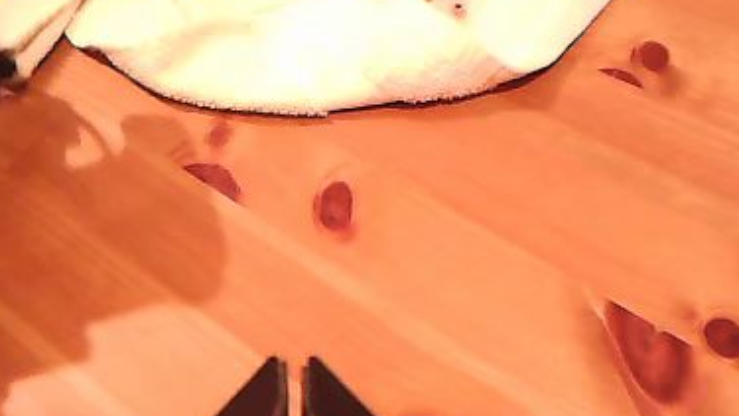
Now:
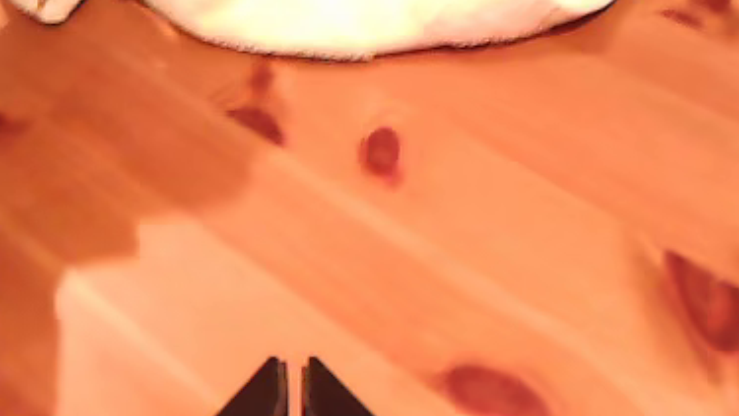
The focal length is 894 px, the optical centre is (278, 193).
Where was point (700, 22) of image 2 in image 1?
[639, 80]
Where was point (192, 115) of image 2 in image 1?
[150, 170]
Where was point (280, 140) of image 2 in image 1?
[237, 196]
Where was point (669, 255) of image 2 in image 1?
[610, 307]
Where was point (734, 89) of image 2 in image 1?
[671, 145]
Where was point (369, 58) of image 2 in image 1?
[324, 114]
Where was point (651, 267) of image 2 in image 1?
[593, 318]
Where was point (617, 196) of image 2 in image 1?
[561, 249]
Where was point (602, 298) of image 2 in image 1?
[547, 350]
